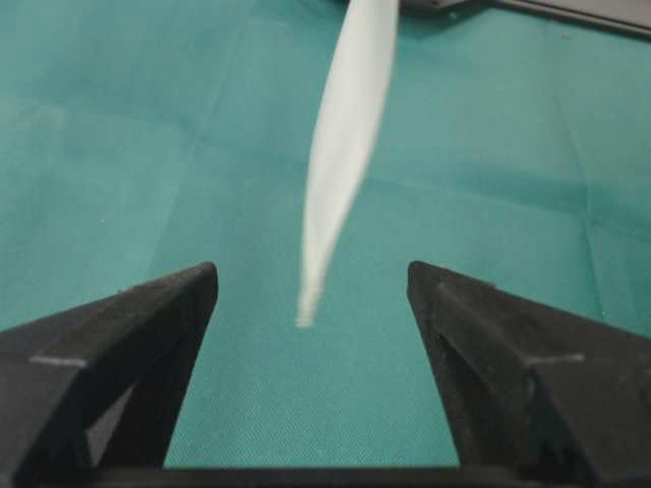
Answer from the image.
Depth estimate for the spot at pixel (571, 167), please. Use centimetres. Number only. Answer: 43.8
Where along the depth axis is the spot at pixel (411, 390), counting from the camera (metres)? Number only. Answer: 0.308
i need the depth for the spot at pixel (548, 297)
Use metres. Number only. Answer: 0.359
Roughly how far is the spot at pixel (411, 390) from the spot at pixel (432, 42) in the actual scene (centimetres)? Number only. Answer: 31.5
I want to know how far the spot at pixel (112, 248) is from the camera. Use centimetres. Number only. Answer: 33.6
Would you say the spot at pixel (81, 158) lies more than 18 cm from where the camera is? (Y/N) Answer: Y
